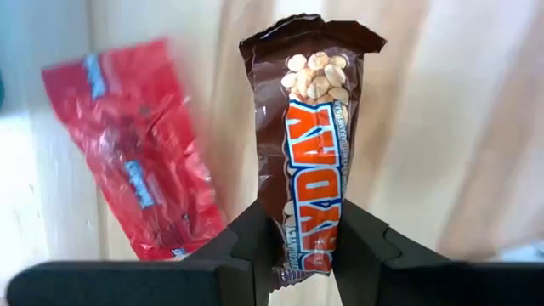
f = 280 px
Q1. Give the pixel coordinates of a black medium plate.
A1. I can't answer that: there isn't a black medium plate in the photo.

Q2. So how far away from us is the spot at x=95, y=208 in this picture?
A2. 15.1 centimeters

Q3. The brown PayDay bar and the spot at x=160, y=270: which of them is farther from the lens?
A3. the brown PayDay bar

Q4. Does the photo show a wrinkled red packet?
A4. yes

